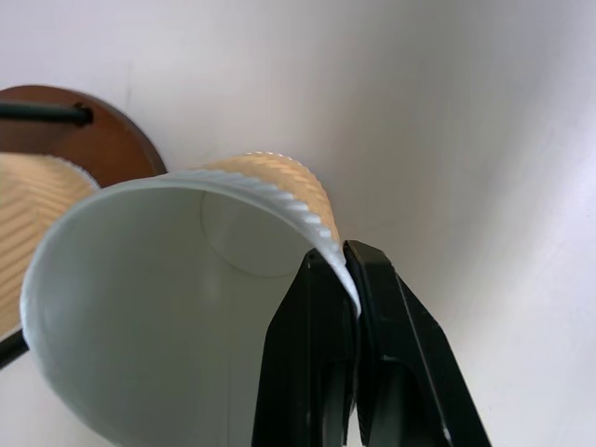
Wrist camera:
| Euclidean distance the surface at (581, 229) to the surface at (64, 153) | 0.218 meters |
| the surface at (559, 17) camera distance | 0.138 meters |
| measured depth of the surface at (561, 338) | 0.168 meters |
